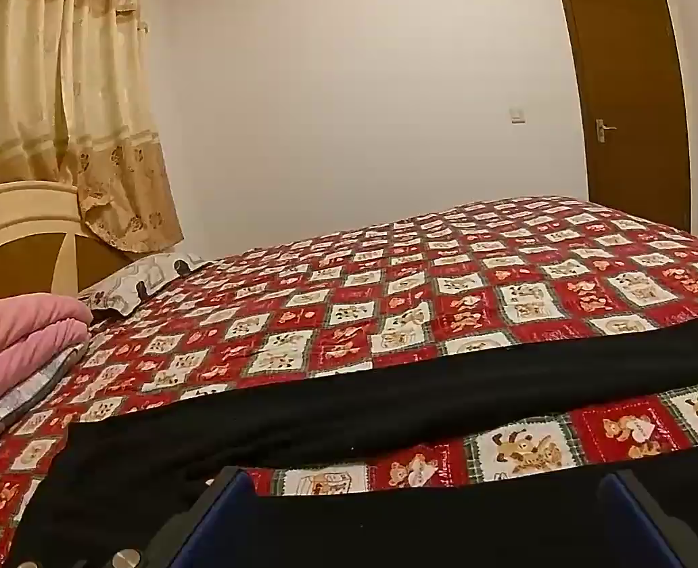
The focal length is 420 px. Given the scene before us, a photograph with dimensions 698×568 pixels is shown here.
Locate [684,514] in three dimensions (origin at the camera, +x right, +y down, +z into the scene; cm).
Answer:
(21.9, 14.8, 17.7)

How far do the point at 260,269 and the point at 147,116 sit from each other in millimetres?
1269

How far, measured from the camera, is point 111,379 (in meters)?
0.679

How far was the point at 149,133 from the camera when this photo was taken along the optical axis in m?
1.848

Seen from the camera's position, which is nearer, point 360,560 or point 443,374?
point 360,560

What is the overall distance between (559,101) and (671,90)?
0.914 m

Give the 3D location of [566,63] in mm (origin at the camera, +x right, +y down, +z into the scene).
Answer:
(1272, -1473, 2122)

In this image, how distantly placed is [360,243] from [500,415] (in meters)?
0.977

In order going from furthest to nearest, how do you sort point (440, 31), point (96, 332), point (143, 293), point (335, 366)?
point (440, 31), point (143, 293), point (96, 332), point (335, 366)

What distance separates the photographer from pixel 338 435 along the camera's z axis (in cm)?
35.8

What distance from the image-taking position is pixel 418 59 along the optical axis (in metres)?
2.209

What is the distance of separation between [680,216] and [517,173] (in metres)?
1.297

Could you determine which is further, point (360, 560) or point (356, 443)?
point (356, 443)

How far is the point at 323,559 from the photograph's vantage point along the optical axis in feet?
0.778

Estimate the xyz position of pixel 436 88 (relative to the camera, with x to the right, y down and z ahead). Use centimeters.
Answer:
(46.4, -117.8, 225.0)

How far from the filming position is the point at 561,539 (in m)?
0.201

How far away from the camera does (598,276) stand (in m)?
0.612

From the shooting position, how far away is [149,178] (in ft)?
5.979

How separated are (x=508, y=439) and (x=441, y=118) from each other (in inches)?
91.18

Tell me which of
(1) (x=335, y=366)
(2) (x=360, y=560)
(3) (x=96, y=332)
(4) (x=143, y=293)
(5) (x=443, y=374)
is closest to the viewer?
(2) (x=360, y=560)

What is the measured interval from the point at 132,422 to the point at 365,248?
82.0cm

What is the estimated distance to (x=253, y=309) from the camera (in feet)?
2.717

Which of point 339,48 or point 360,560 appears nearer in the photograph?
point 360,560
